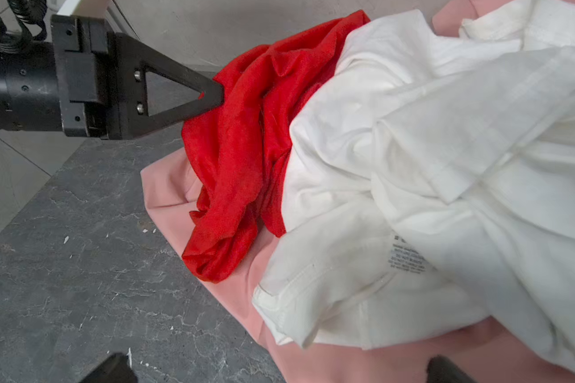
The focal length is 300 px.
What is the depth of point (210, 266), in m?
0.270
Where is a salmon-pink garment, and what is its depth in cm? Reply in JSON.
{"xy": [361, 381], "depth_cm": 18.4}
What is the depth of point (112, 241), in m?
0.374
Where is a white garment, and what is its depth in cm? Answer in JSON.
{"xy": [525, 142], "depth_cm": 15.0}
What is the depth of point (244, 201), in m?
0.229
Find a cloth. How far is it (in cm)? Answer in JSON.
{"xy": [236, 137], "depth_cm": 22.3}
